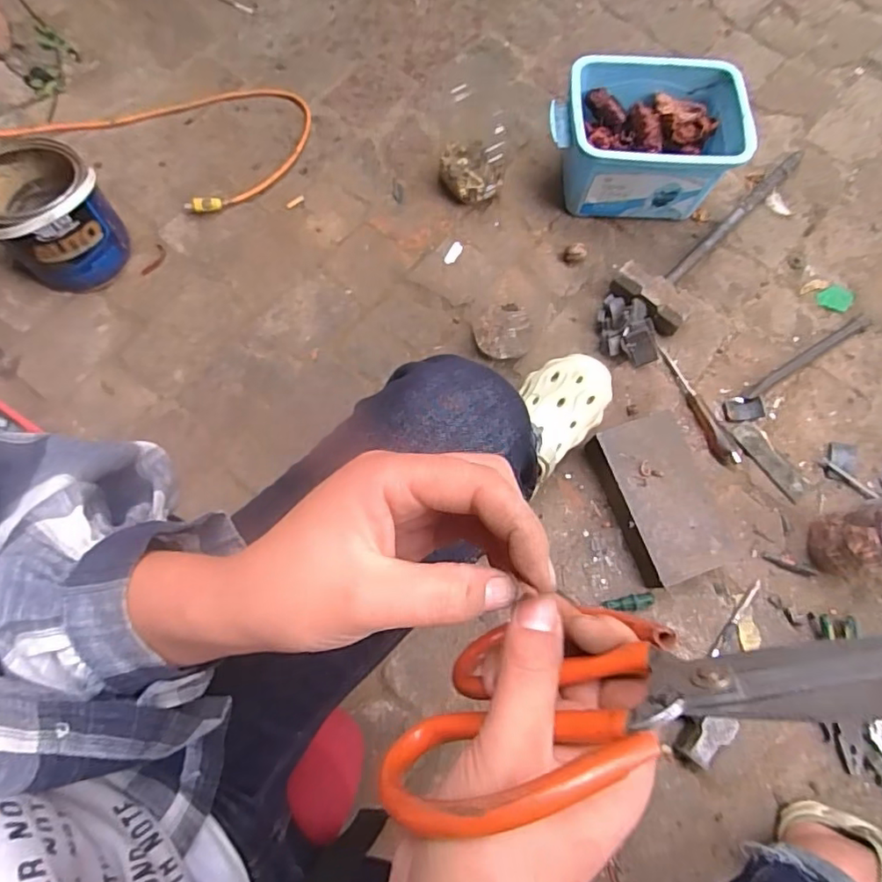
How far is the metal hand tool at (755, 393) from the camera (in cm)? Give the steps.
Edges: (724, 419), (868, 325)
True size across the view ≈ 25.4 cm
Size in pixels = √((868 - 724)² + (419 - 325)²) = 172 px
Focal length ≈ 560 px
Distance = focal length × true size / size in pixels = 560 × 25.4 / 172 = 82.7 cm
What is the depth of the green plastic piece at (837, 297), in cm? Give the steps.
Edges: (814, 299), (854, 299)
True size across the view ≈ 6.2 cm
Size in pixels = 854 - 814 = 40 px
Distance = focal length × true size / size in pixels = 560 × 6.2 / 40 = 86.8 cm
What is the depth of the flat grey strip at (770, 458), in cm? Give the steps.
Edges: (735, 424), (800, 498)
True size across the view ≈ 13.9 cm
Size in pixels = √((800 - 735)² + (498 - 424)²) = 98 px
Distance = focal length × true size / size in pixels = 560 × 13.9 / 98 = 79.4 cm
